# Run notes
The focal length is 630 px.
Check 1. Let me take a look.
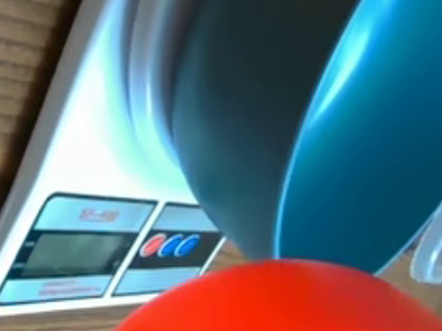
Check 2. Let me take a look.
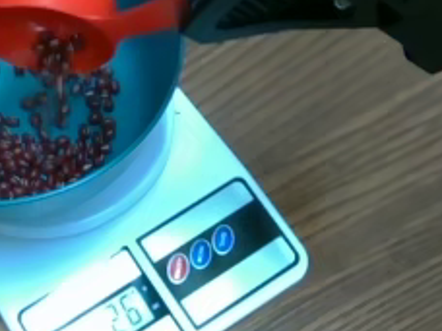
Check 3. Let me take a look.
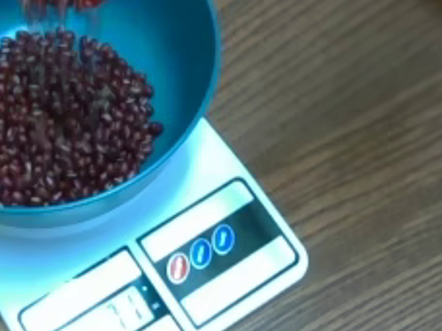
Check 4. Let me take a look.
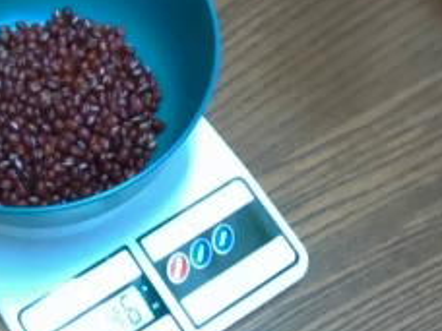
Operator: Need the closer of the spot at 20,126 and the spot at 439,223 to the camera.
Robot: The spot at 20,126.
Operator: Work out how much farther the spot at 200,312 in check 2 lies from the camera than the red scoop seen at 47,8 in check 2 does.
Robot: Around 77 millimeters deeper.
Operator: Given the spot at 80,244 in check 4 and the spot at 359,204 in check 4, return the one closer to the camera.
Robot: Looks like the spot at 80,244 in check 4.
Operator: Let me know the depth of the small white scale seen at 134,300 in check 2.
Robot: I'd say 317 millimeters.
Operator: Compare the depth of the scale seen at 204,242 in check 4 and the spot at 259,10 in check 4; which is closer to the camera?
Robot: It's the scale seen at 204,242 in check 4.
